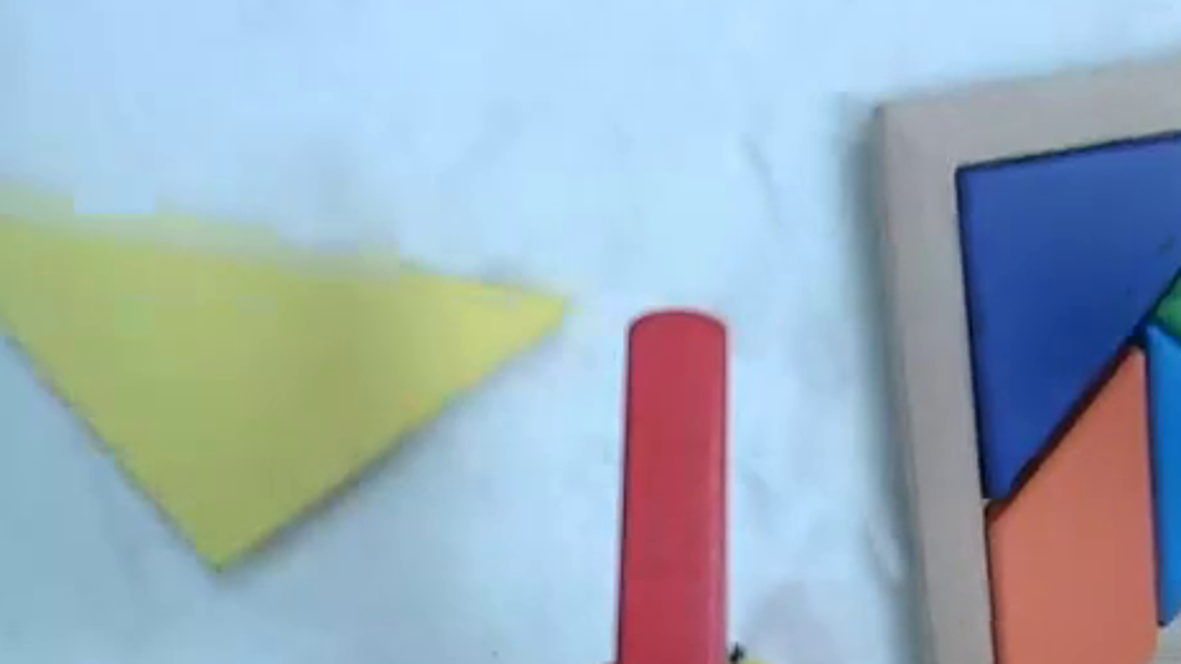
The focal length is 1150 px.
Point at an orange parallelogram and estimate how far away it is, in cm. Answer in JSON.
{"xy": [1080, 588], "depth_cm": 18.6}
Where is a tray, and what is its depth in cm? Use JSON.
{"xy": [917, 451], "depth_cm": 18.0}
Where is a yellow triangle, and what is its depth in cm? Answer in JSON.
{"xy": [245, 357], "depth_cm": 17.1}
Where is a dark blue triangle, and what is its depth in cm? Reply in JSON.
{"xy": [1070, 270], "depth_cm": 17.0}
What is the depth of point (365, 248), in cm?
17.0
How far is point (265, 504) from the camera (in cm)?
17.5
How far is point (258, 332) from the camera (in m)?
0.171
